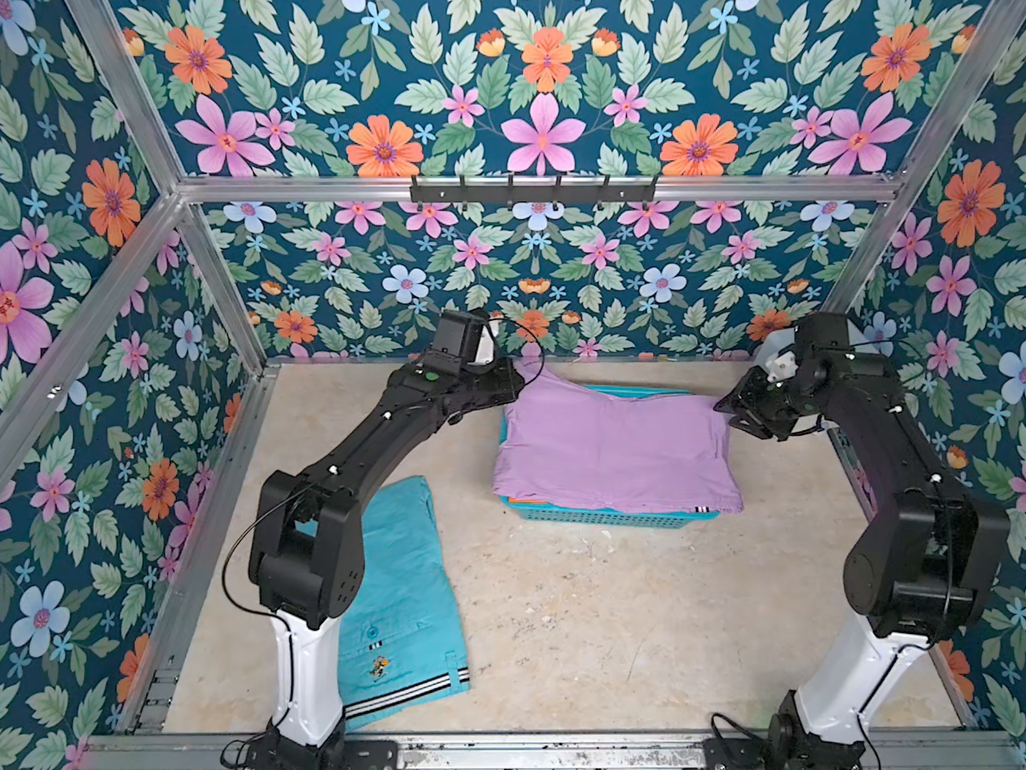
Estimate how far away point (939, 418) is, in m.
0.904
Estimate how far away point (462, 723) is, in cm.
79.5
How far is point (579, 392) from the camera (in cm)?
102.8
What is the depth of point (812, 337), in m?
0.747
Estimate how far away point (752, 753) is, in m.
0.760
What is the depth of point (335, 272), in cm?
110.2
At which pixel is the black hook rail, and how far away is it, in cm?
(462, 193), 94.7 cm
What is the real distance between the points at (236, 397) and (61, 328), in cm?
49.0
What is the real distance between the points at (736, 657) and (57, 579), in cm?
93.6
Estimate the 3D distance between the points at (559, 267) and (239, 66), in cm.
59.8
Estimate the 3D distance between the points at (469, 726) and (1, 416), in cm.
68.3
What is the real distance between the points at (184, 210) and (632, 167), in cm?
74.6
